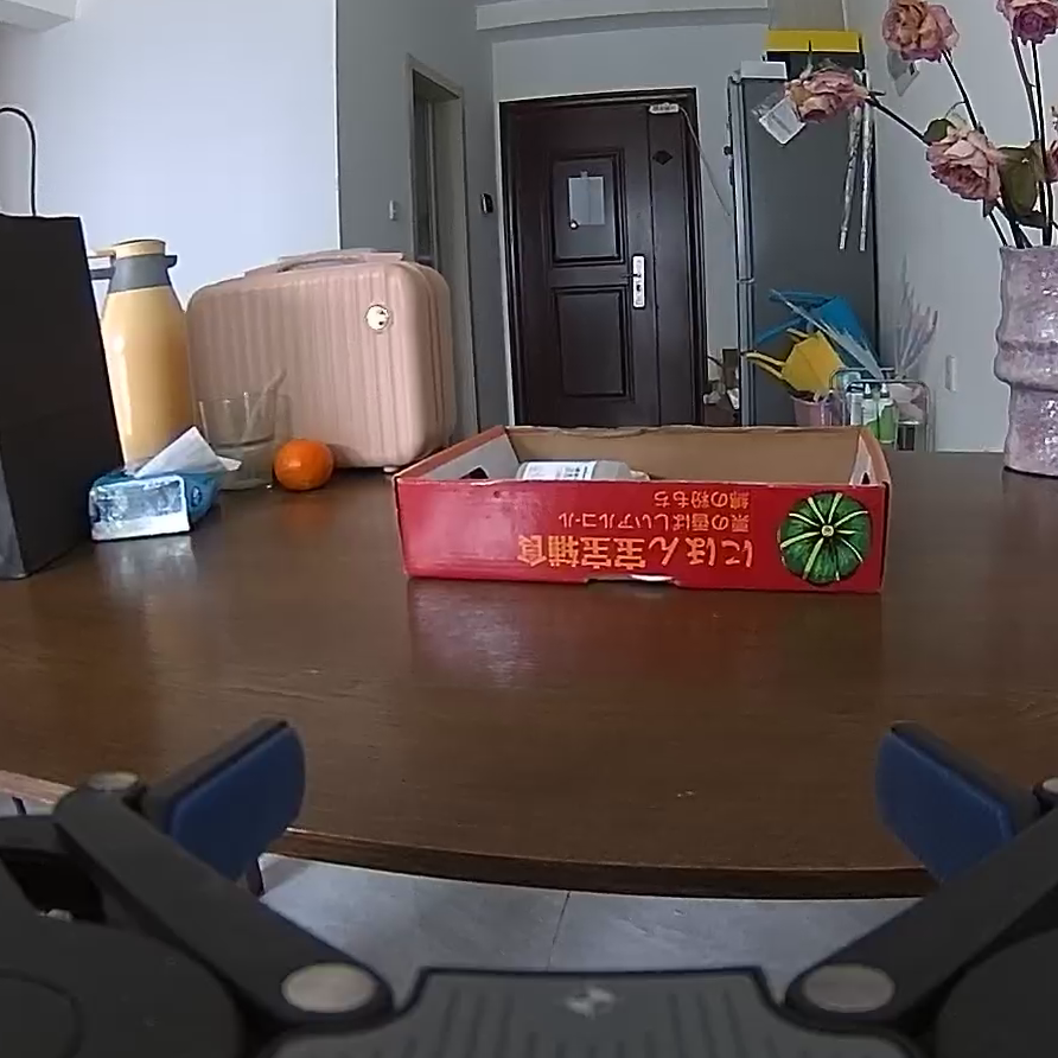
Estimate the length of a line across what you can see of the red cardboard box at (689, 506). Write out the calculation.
True size: about 31.4 cm
Opposite edges: (396, 501), (886, 511)
Size in the image = sqrt((886 - 396)^2 + (511 - 501)^2) = 490 px
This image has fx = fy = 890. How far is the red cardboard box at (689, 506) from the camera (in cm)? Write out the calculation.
Depth = focal length * true size / size in the image = 890 * 31.4 / 490 = 57.0 cm
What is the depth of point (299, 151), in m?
2.914
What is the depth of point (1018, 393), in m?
0.842
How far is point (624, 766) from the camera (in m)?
0.349
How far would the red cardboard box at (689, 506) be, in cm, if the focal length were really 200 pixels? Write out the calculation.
Depth = focal length * true size / size in the image = 200 * 31.4 / 490 = 12.8 cm
